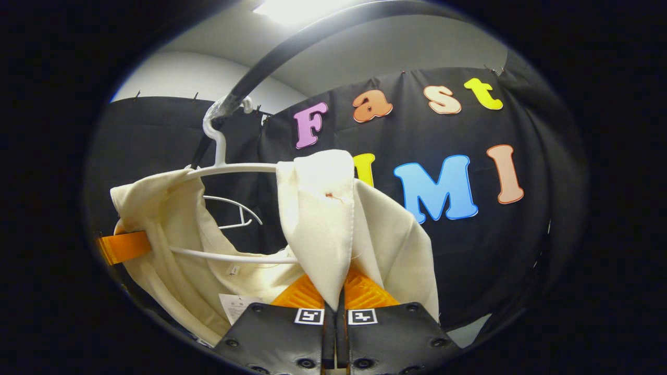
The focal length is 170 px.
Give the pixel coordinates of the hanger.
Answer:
(229, 167)

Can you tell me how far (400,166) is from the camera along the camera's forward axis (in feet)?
2.334

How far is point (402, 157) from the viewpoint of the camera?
71.5 cm

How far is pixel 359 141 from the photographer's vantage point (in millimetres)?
833

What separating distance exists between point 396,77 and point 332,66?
1818mm

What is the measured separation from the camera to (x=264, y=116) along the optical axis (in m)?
1.249

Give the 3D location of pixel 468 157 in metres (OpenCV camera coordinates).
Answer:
(0.586, -0.172, 0.545)

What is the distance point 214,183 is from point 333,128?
81.7 cm

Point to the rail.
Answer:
(292, 47)

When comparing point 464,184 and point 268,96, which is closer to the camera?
point 464,184

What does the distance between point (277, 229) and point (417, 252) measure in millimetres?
957

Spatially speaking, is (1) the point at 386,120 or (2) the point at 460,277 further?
(1) the point at 386,120

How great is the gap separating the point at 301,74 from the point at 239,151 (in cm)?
210.4

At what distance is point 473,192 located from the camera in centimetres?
52.4

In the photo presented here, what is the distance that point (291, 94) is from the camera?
92.97 inches

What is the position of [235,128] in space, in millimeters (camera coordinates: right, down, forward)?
(-738, -529, 1001)

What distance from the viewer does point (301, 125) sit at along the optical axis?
1.014 m

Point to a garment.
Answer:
[323,219]

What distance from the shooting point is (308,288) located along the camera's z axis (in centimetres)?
9.6

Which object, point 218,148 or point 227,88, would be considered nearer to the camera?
point 218,148
